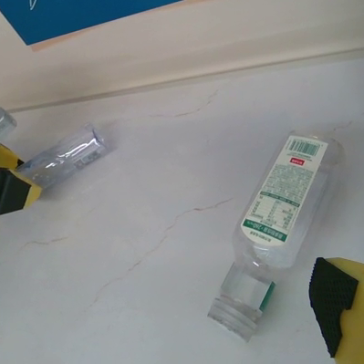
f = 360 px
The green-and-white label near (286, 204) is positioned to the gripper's right.
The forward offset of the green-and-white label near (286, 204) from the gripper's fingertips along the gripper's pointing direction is 19.9 cm.
